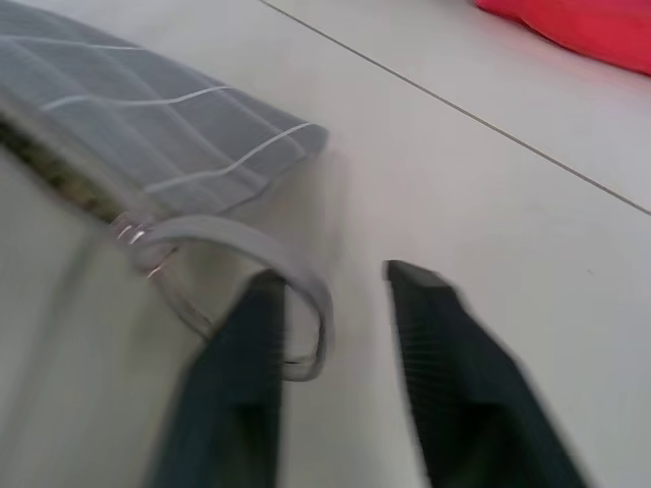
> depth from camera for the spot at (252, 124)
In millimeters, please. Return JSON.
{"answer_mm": 177}
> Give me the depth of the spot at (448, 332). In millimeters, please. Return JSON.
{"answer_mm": 69}
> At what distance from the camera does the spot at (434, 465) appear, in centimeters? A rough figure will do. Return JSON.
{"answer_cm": 7}
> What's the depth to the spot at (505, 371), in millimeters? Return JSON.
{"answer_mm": 64}
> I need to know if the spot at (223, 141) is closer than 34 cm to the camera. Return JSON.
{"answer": true}
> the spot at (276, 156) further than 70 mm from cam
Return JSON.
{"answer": true}
